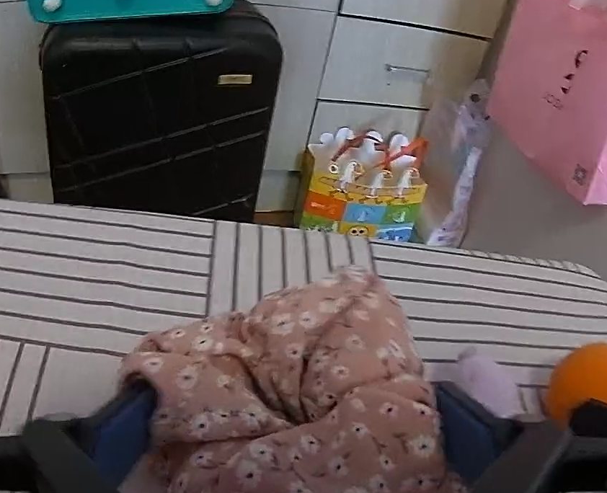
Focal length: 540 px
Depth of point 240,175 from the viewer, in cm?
85.5 cm
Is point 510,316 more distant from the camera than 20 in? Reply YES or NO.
NO
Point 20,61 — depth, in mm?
825 mm
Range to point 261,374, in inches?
5.9 in
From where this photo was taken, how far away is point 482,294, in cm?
23.9 cm
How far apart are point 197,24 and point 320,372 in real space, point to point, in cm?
67.8 cm
